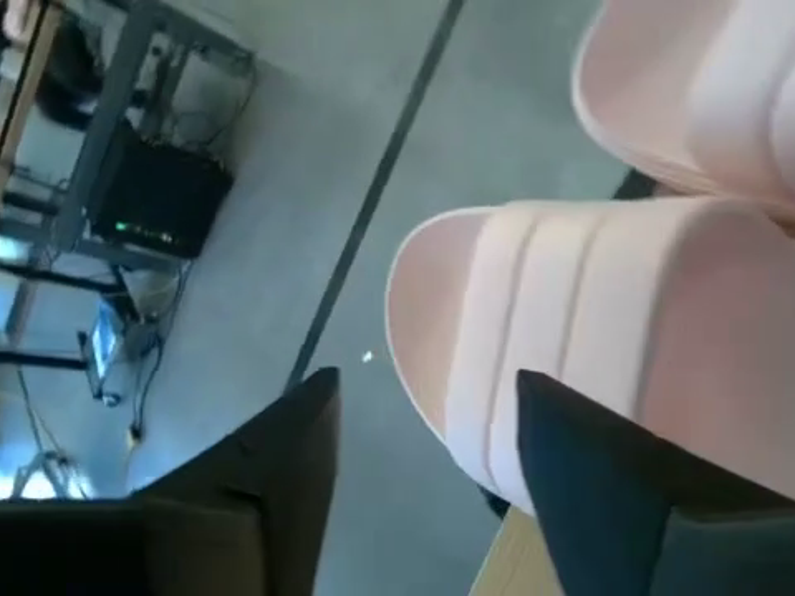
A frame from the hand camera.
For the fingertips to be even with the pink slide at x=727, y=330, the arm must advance 3.2 cm.
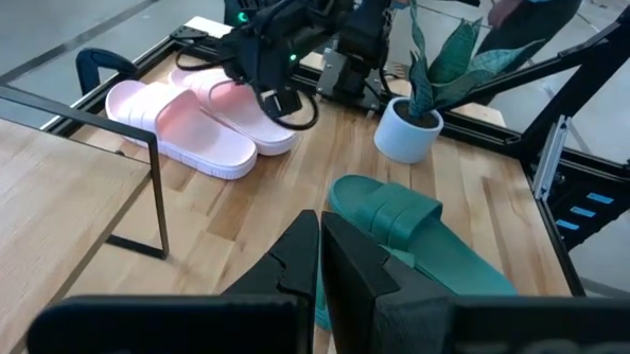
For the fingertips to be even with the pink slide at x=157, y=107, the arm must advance 38.1 cm.
